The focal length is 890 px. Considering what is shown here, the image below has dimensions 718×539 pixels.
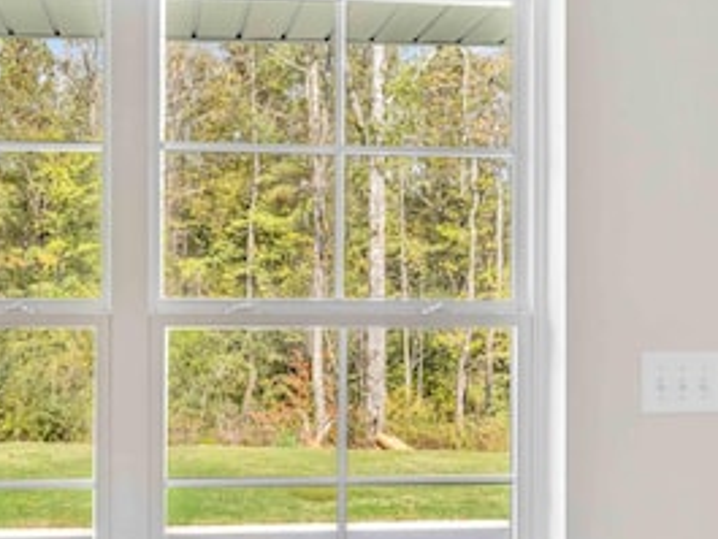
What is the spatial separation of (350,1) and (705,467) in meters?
1.24

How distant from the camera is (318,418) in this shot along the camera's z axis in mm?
1926

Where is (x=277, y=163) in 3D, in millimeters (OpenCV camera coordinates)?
(-181, -224, 1949)

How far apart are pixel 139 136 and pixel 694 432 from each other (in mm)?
1311

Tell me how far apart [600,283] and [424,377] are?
1.33 ft

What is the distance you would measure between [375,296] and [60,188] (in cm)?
71

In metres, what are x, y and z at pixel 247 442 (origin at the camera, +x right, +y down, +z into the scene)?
(-0.24, 0.37, 1.88)

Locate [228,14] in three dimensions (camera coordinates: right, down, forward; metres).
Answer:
(-0.29, -0.54, 1.96)

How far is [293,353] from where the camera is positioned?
1918mm

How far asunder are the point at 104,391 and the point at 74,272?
26 cm

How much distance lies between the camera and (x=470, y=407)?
79.0 inches

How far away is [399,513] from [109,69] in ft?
3.70

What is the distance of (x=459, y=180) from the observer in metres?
2.04

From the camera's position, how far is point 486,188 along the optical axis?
205cm

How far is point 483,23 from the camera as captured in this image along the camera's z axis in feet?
6.85

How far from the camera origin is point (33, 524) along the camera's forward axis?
176 centimetres

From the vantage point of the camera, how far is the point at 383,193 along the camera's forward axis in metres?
2.00

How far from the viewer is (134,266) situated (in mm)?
1825
